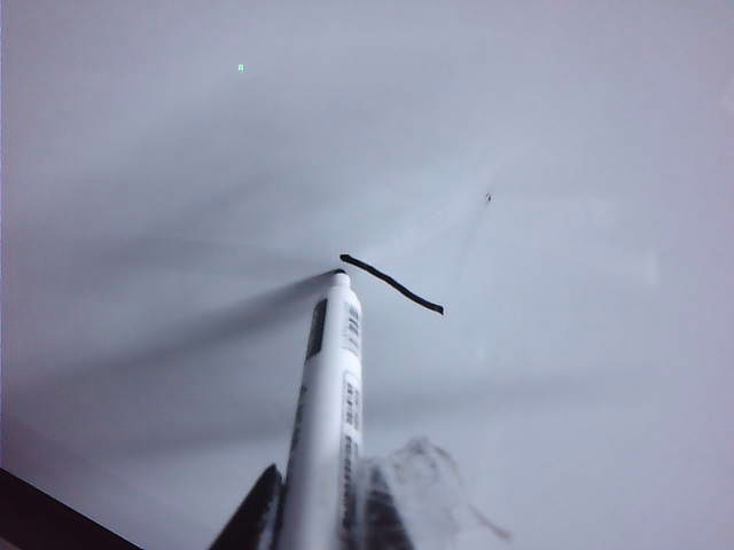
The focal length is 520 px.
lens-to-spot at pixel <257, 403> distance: 9.7 inches
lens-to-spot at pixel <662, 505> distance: 7.4 inches
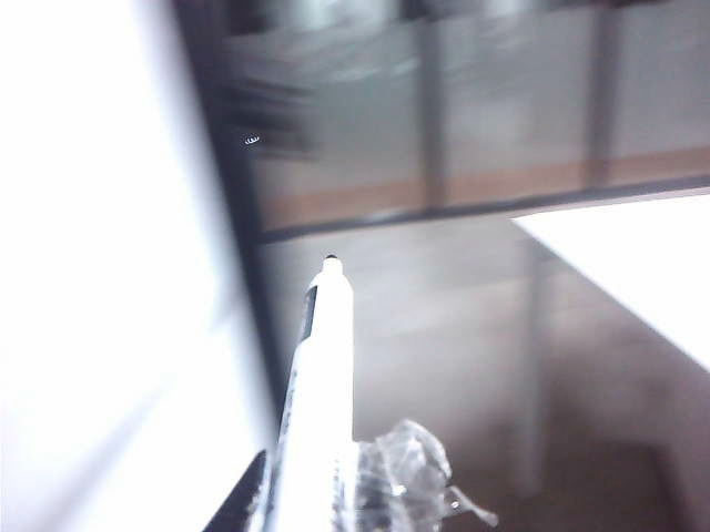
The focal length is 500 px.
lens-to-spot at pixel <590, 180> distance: 123.6 inches
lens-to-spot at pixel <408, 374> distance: 70.9 inches
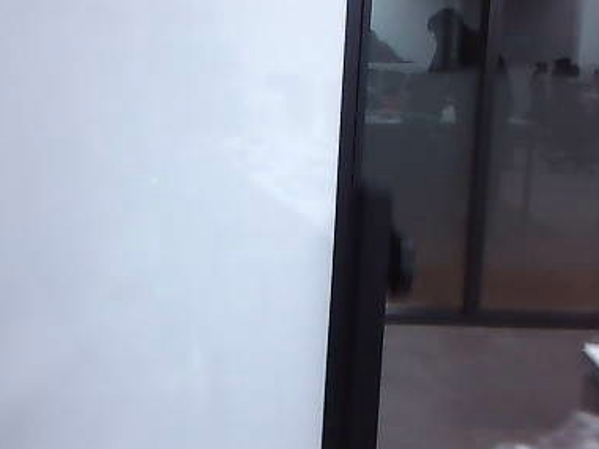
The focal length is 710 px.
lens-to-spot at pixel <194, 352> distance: 19.8 inches
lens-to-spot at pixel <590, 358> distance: 50.9 inches
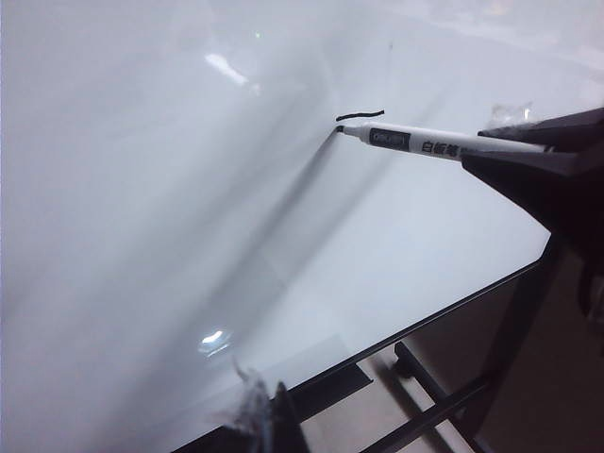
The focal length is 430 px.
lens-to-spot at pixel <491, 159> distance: 8.7 inches
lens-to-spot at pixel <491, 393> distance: 35.7 inches
